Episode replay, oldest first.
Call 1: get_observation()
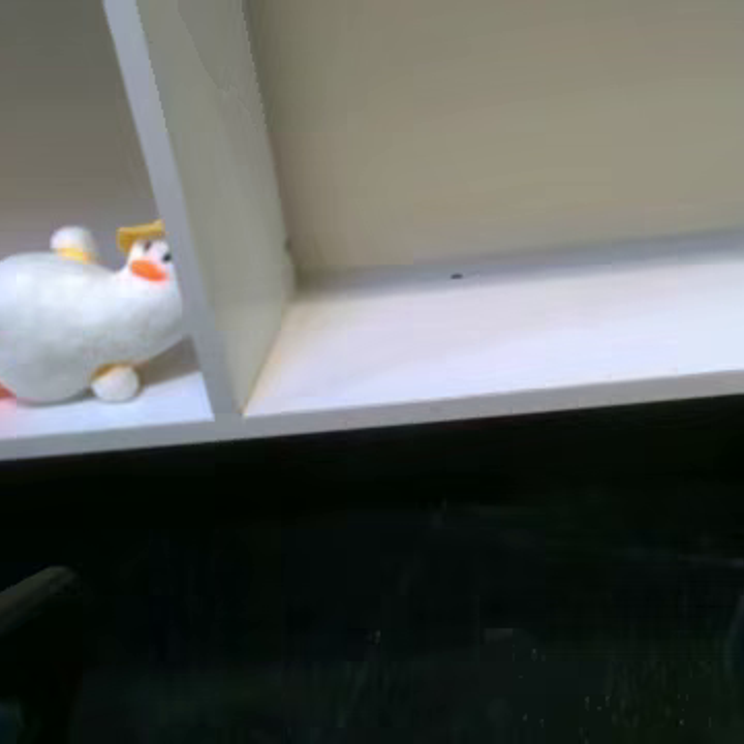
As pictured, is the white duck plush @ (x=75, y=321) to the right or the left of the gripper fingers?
Left.
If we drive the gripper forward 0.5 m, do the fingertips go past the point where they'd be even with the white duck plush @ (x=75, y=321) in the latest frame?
Yes.
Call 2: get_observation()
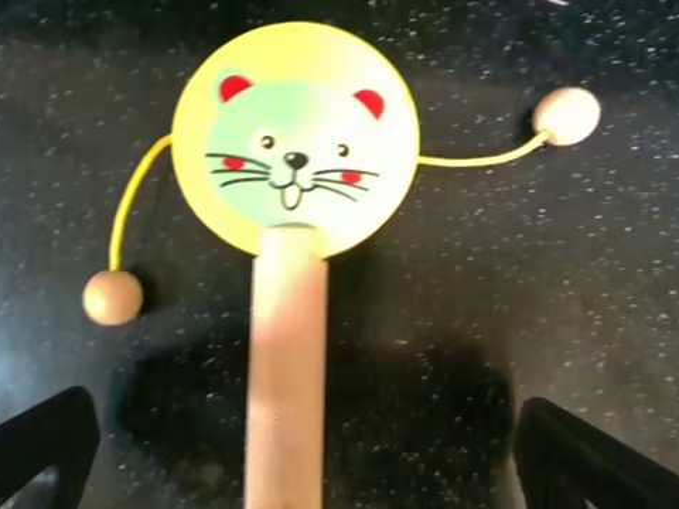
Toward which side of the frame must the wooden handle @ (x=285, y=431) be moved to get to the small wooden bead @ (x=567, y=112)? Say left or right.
Right.
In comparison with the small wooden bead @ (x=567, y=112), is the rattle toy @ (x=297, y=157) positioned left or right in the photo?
Left.
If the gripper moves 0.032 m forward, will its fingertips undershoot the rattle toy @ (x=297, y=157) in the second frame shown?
No.
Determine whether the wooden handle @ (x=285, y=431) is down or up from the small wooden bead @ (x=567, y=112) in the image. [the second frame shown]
Down.
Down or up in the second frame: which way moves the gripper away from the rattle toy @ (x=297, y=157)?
Down.
